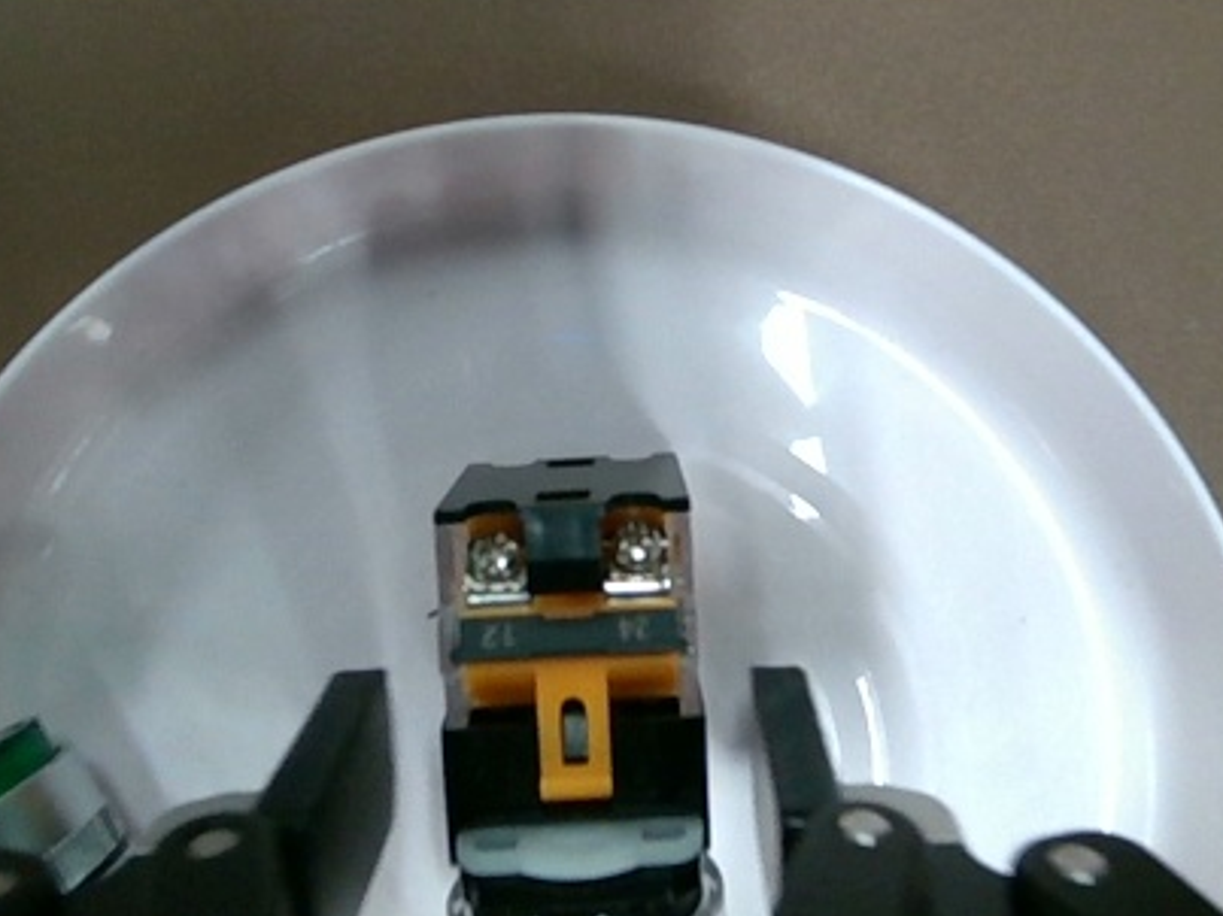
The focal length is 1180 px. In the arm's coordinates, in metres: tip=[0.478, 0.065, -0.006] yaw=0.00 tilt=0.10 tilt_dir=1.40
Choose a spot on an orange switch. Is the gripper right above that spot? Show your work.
Orange switch: pixel (565, 674)
Where the gripper would land: (567, 726)
Gap right in the image ≈ 0.001 m
Gap up in the image ≈ 0.019 m
Image right, in the arm's axes = (cos(yaw), sin(yaw)) = (cos(0.00), sin(0.00)) = (1.000, 0.000)
Image up, in the arm's axes = (-sin(yaw), cos(yaw)) = (0.000, 1.000)
Move = gap right × image right + gap up × image up = 0.001 × (1.000, 0.000) + 0.019 × (0.000, 1.000) = (0.001, 0.019) m
New position = tip + move = (0.478, 0.065) + (0.001, 0.019) = (0.479, 0.084) m
Distance to move = √(0.001² + 0.019²) = 0.019 m
Lined up (within 0.02 m)? 0.019 < 0.02, so yes
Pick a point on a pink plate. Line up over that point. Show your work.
Pink plate: pixel (1036, 477)
Where the gripper would land: (567, 726)
Gap right in the image ≈ 0.063 m
Gap up in the image ≈ 0.035 m
Image right, in the arm's axes = (cos(yaw), sin(yaw)) = (cos(0.00), sin(0.00)) = (1.000, 0.000)
Image up, in the arm's axes = (-sin(yaw), cos(yaw)) = (0.000, 1.000)
Move = gap right × image right + gap up × image up = 0.063 × (1.000, 0.000) + 0.035 × (0.000, 1.000) = (0.063, 0.035) m
New position = tip + move = (0.478, 0.065) + (0.063, 0.035) = (0.541, 0.100) m
Distance to move = √(0.063² + 0.035²) = 0.072 m
Already lined up (within 0.02 m)? 0.072 ≥ 0.02, so no
